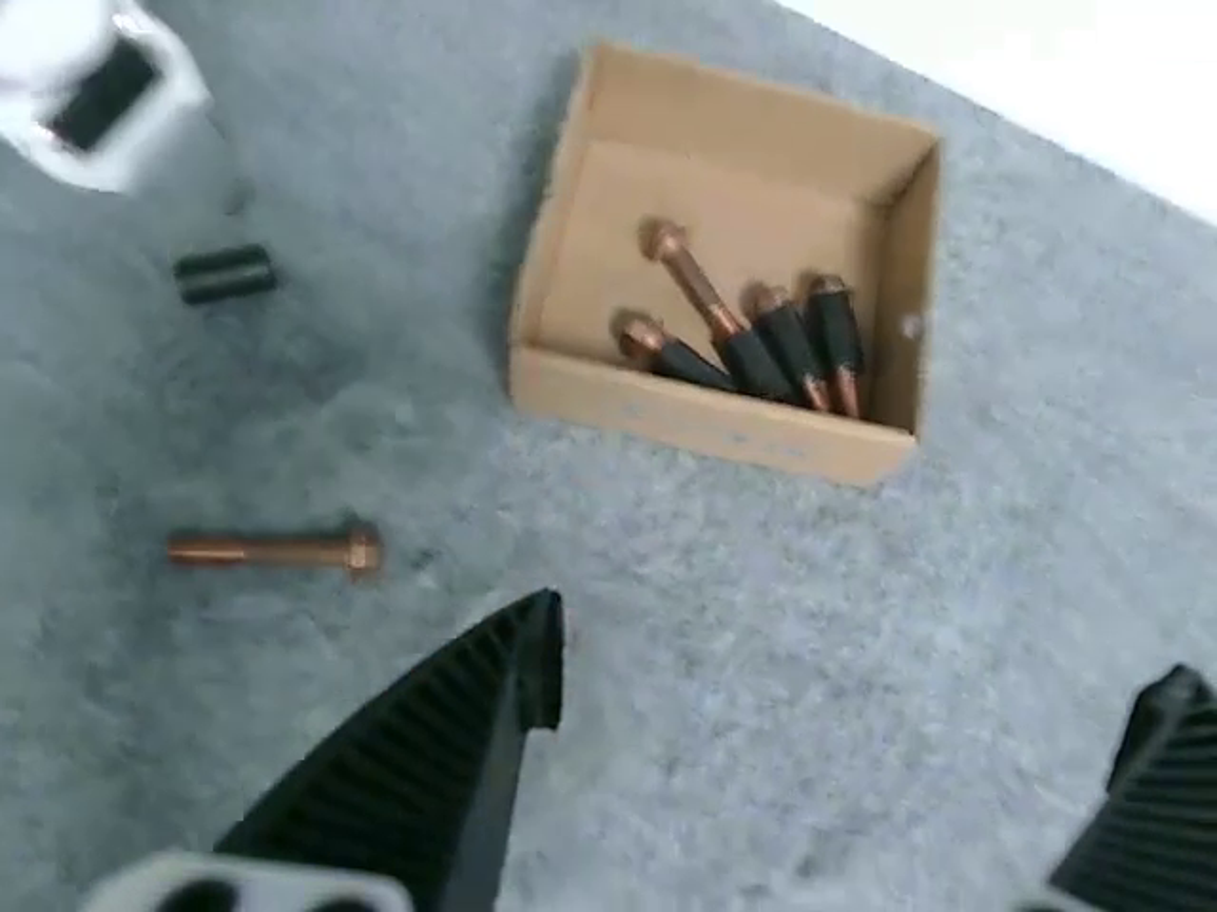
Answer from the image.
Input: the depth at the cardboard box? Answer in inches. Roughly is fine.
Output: 12 in
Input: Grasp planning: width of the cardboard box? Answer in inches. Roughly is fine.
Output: 6 in
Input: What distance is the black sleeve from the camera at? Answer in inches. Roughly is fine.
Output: 13 in
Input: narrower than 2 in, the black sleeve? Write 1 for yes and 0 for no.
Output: 1
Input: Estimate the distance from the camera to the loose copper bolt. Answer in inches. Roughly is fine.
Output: 12 in
